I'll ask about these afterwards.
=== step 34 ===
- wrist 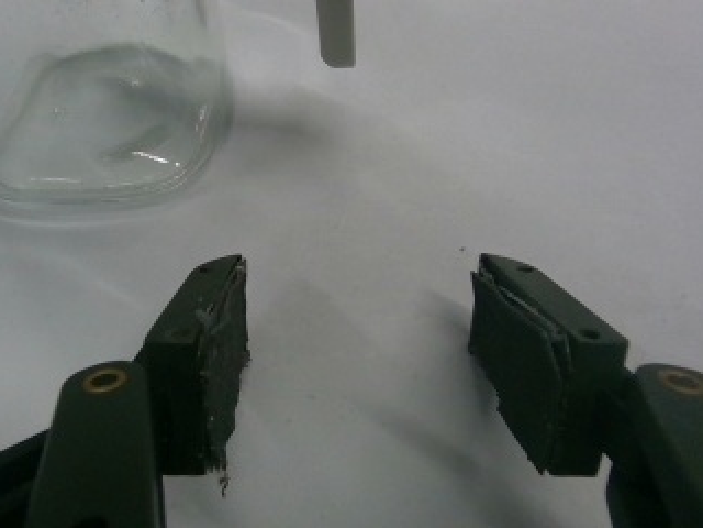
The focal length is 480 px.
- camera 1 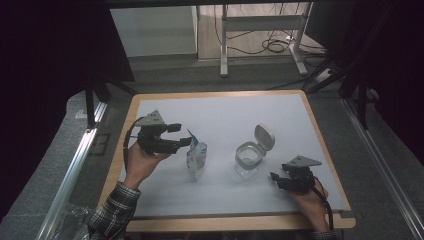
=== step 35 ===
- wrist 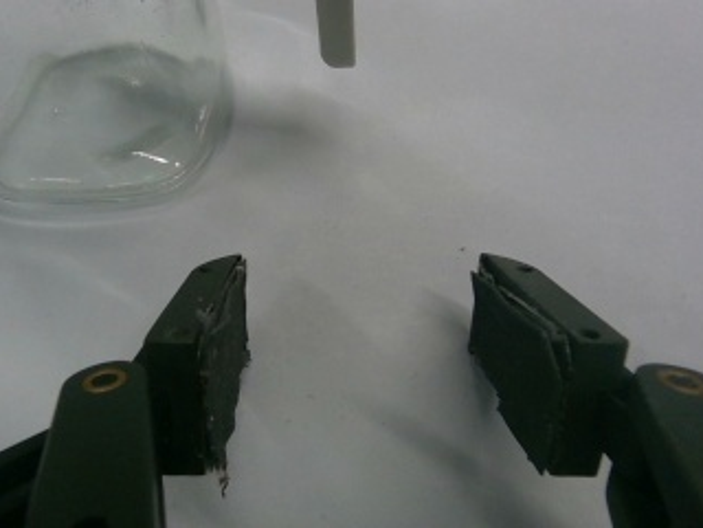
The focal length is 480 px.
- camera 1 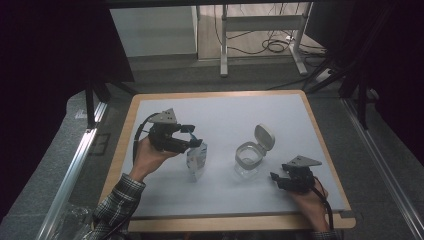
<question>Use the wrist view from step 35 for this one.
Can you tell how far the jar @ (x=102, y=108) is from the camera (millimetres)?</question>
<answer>148 mm</answer>
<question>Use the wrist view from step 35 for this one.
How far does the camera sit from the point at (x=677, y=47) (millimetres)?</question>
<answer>172 mm</answer>
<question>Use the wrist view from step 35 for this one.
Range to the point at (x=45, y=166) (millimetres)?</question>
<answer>135 mm</answer>
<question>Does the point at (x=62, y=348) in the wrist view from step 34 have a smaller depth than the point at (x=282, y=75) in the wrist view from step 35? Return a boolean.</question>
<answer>True</answer>
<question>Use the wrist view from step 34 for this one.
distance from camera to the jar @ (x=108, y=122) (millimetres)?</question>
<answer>145 mm</answer>
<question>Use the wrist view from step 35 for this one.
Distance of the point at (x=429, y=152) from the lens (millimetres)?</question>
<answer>143 mm</answer>
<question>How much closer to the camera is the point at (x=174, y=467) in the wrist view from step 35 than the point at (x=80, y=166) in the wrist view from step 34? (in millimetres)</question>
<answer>71 mm</answer>
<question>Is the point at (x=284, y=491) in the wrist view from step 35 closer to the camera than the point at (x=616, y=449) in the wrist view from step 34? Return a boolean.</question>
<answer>False</answer>
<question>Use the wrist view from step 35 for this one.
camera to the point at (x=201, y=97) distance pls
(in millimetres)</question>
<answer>152 mm</answer>
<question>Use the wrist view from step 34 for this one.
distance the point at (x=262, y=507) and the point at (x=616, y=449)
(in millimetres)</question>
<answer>64 mm</answer>
